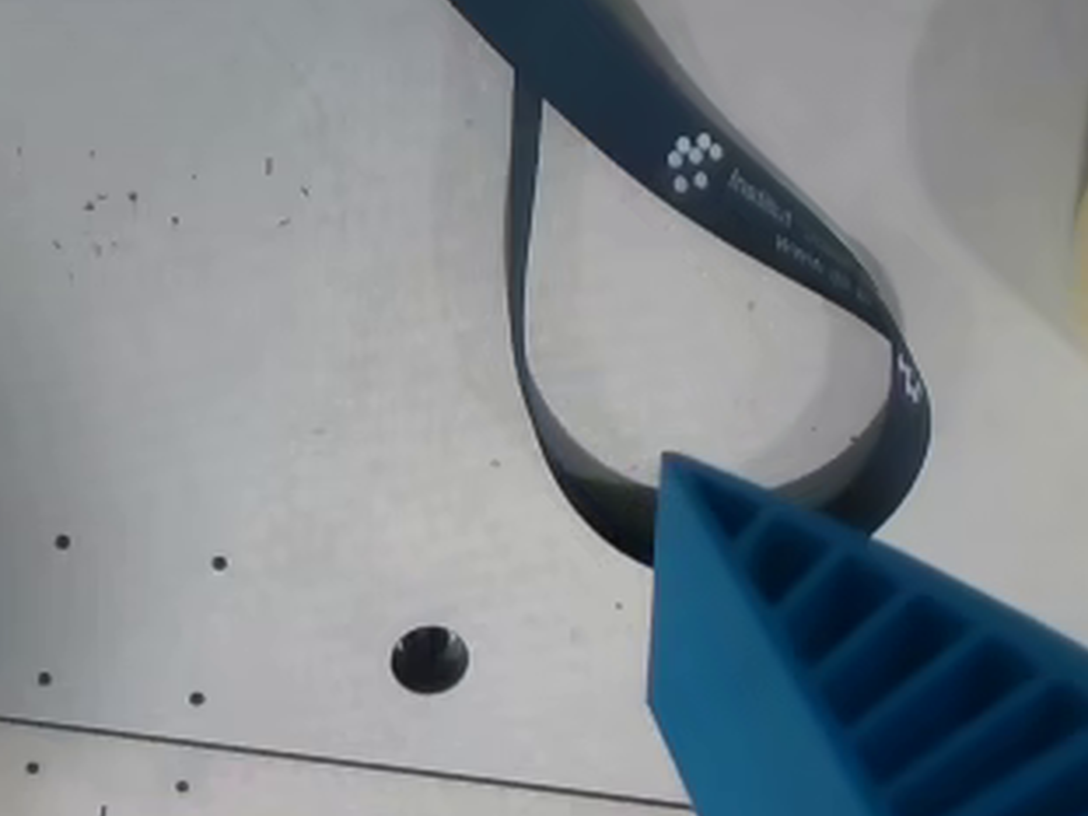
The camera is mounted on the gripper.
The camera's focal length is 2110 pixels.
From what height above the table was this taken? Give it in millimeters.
429 millimeters
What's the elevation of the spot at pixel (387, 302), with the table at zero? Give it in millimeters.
0 millimeters
